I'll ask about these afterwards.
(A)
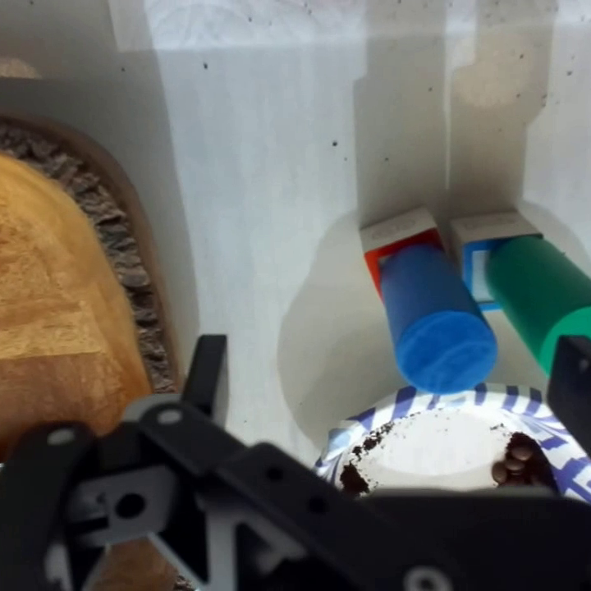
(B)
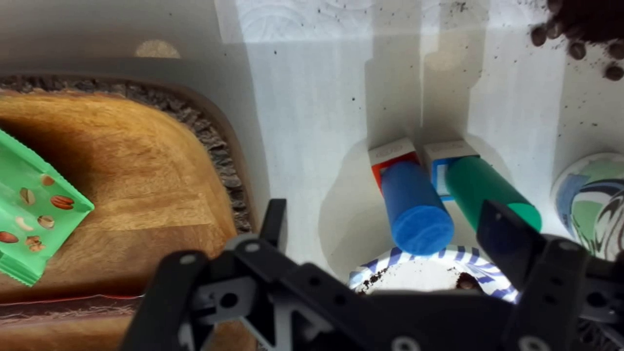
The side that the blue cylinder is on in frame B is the right.
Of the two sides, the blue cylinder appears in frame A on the right.
